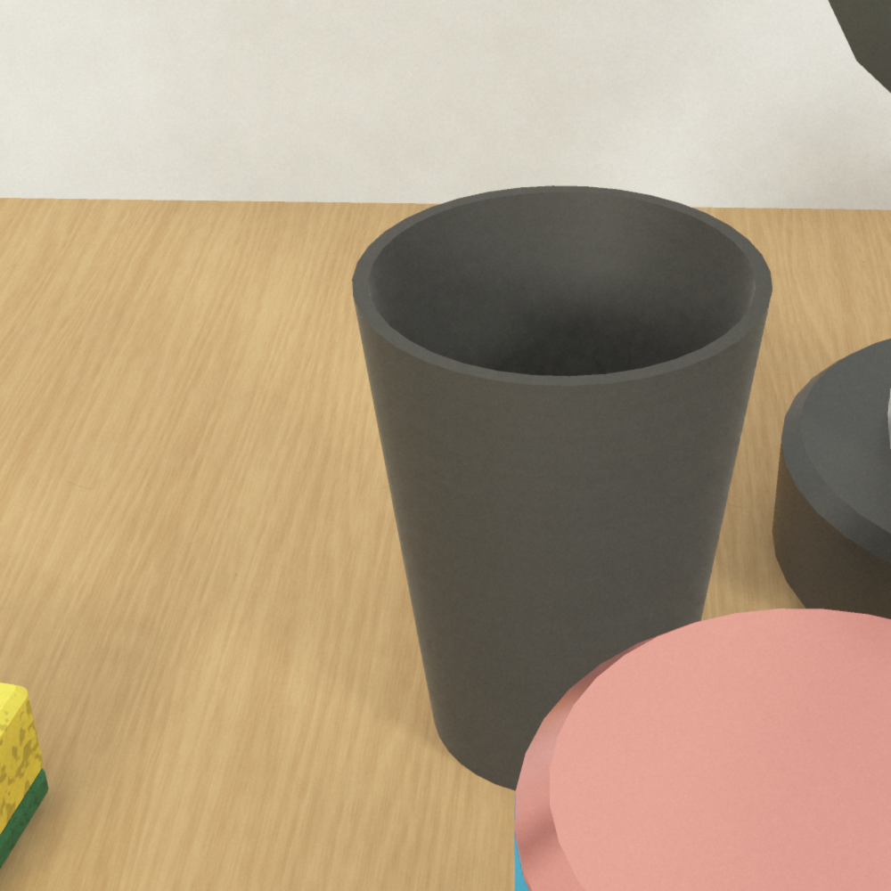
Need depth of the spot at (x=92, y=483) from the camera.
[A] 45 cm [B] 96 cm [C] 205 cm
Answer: [A]
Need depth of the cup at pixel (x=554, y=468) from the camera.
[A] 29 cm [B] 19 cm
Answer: [A]
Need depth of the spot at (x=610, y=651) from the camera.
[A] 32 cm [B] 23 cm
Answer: [A]
